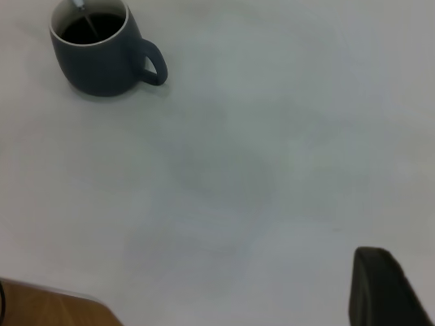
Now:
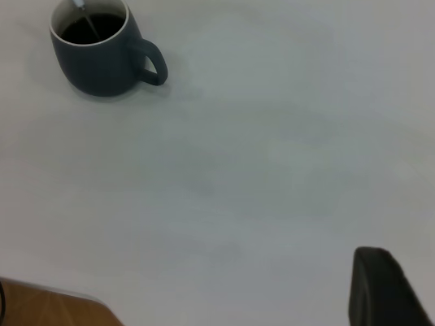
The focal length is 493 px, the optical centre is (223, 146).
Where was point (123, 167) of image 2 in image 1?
[122, 166]
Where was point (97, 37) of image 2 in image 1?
[97, 37]
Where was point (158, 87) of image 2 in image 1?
[158, 87]
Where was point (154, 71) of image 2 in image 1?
[154, 72]
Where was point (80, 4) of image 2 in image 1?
[80, 4]
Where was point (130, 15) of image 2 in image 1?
[130, 14]
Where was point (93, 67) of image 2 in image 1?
[93, 67]
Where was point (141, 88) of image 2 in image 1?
[141, 88]
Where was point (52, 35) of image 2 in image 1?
[52, 35]
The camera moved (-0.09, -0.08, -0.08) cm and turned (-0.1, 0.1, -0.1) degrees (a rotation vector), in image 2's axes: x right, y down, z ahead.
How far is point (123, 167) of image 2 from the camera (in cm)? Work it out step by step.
Same point in image 1: (122, 166)
Lens distortion: small
Corrected for the turn = (122, 166) rotated by (0.1, -0.1, 0.1) degrees = (121, 165)
Disparity in x = 121 - 123 = -2 px, too small to triangulate
Estimated depth ~ 52.6 cm
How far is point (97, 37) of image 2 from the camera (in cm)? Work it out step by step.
Same point in image 1: (97, 37)
Lens distortion: small
Corrected for the turn = (97, 37) rotated by (0.1, -0.1, 0.1) degrees = (96, 36)
Disparity in x = 96 - 97 = -1 px, too small to triangulate
Estimated depth ~ 55.0 cm
